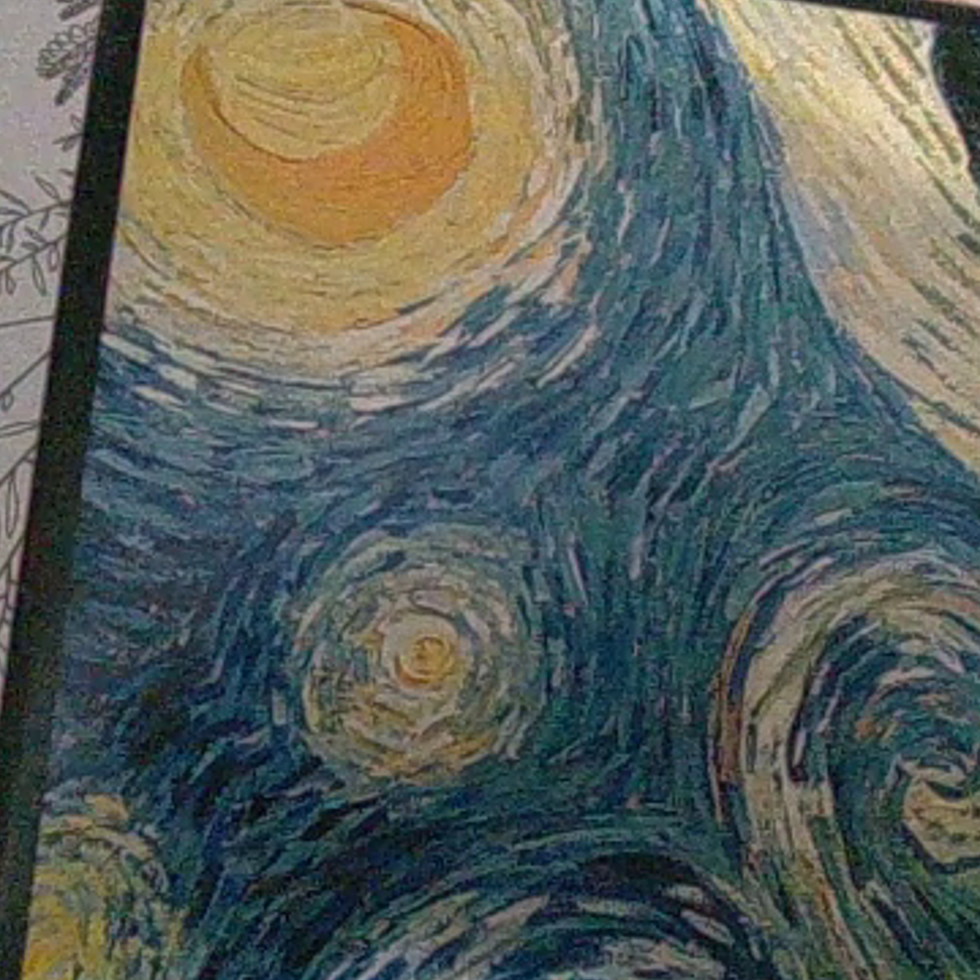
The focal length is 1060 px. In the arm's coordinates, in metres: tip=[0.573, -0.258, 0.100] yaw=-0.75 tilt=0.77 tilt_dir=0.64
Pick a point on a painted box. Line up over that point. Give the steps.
Painted box: pixel (570, 466)
Where the gripper would land: (517, 828)
Error right in the picture ≈ 0.003 m
Error up in the picture ≈ 0.030 m
Picture right, in the arm's axes = (cos(yaw), sin(yaw)) = (cos(-0.75), sin(-0.75)) = (0.732, -0.682)
Picture up, in the arm's axes = (-sin(yaw), cos(yaw)) = (0.682, 0.732)
Move = error right × picture right + error up × picture up = 0.003 × (0.732, -0.682) + 0.030 × (0.682, 0.732) = (0.023, 0.020) m
Target = tip + move = (0.573, -0.258) + (0.023, 0.020) = (0.596, -0.238) m
Distance to move = √(0.023² + 0.020²) = 0.030 m
Lined up before the move (within 0.02 m)? 0.030 ≥ 0.02, so no
